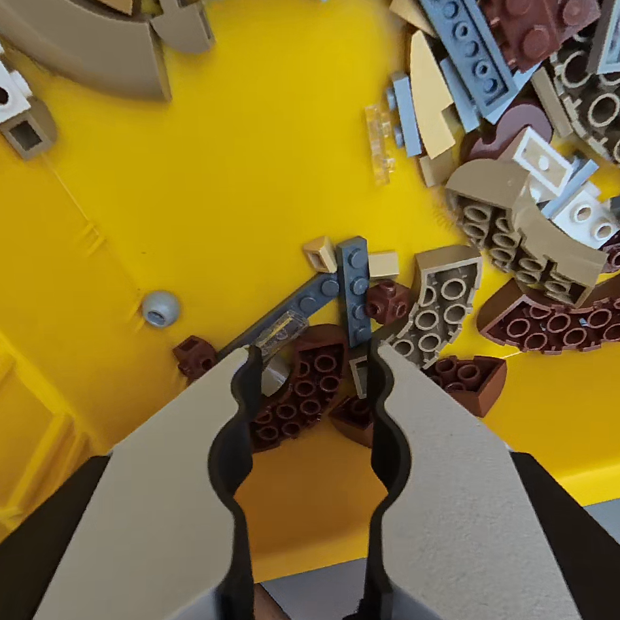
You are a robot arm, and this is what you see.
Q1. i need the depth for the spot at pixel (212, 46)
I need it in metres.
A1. Around 0.119 metres.

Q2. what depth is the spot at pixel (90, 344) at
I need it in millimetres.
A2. Roughly 127 millimetres from the viewpoint.

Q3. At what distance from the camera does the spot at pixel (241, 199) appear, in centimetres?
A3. The spot at pixel (241, 199) sits about 14.1 centimetres away.

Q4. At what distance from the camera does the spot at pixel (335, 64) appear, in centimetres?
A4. Its depth is about 12.6 centimetres.

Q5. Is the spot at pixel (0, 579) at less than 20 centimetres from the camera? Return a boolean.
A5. true

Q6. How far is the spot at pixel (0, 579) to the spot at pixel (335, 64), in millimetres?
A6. Close to 117 millimetres.

